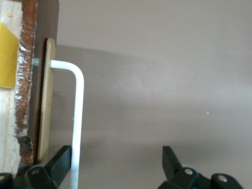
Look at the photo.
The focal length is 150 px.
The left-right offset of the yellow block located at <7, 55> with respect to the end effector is 7.4 cm left.
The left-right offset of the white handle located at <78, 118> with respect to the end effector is 3.2 cm left.
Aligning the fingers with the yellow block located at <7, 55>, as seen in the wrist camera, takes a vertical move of 9.6 cm up.
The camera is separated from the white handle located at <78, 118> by 13.4 cm.
